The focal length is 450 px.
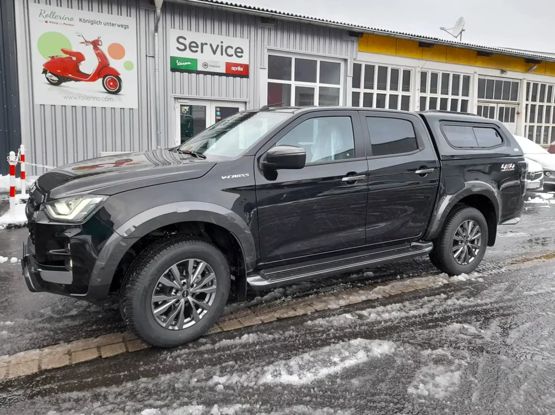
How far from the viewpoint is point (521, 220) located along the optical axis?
8.52 metres

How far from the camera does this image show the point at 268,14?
11922mm

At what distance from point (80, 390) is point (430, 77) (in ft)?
52.9

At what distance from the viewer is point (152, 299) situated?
10.2ft

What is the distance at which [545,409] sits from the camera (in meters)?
2.62

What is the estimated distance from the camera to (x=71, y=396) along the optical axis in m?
2.65

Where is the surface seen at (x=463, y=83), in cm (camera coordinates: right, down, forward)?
(703, -466, 1706)

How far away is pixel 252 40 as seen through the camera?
12523 mm

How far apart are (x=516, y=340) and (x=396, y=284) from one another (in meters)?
1.40

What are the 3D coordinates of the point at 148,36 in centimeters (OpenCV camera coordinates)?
(-321, -426, 1129)

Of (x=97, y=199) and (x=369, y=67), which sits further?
(x=369, y=67)

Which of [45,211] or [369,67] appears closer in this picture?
[45,211]

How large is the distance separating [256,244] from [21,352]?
1.82 m

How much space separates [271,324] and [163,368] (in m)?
0.99

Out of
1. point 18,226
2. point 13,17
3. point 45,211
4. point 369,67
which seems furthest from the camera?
point 369,67

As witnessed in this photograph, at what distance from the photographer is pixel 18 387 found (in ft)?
8.98

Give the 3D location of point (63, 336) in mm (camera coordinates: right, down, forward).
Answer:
(-1610, 967, 3404)

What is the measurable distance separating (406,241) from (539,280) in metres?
1.66

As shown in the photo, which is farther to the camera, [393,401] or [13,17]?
[13,17]

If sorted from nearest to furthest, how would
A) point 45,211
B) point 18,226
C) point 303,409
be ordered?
point 303,409, point 45,211, point 18,226

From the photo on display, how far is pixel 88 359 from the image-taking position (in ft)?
10.1

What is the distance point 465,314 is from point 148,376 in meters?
2.70

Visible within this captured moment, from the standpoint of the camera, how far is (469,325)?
3.75 metres
